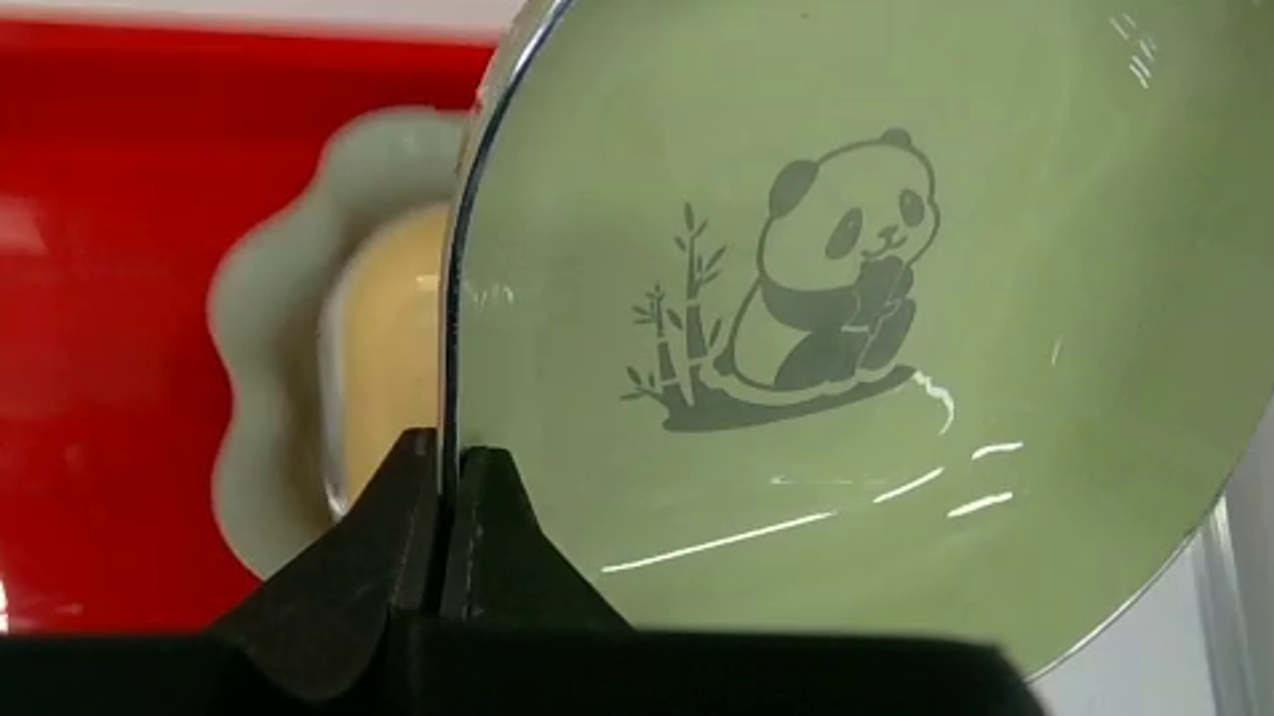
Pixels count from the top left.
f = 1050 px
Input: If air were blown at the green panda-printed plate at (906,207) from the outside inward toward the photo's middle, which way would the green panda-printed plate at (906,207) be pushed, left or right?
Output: left
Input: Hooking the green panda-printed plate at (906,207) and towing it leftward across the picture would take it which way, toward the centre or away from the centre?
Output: toward the centre
